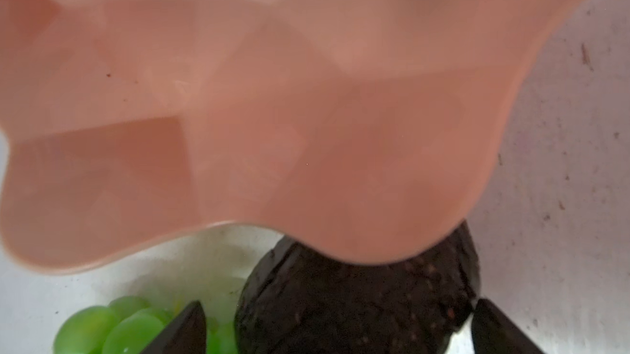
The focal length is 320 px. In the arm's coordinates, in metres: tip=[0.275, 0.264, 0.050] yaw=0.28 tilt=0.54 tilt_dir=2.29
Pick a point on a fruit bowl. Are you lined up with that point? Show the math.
Fruit bowl: pixel (276, 74)
Where the gripper would land: (329, 318)
Offset right in the image ≈ -0.023 m
Offset up in the image ≈ 0.071 m
Image right, in the arm's axes = (cos(yaw), sin(yaw)) = (cos(0.28), sin(0.28)) = (0.961, 0.276)
Image up, in the arm's axes = (-sin(yaw), cos(yaw)) = (-0.276, 0.961)
Move = offset right × image right + offset up × image up = -0.023 × (0.961, 0.276) + 0.071 × (-0.276, 0.961) = (-0.042, 0.062) m
Goal = tip + move = (0.275, 0.264) + (-0.042, 0.062) = (0.233, 0.326) m
Distance to move = √((-0.042)² + 0.062²) = 0.075 m
Lined up (within 0.02 m)? 0.075 ≥ 0.02, so no
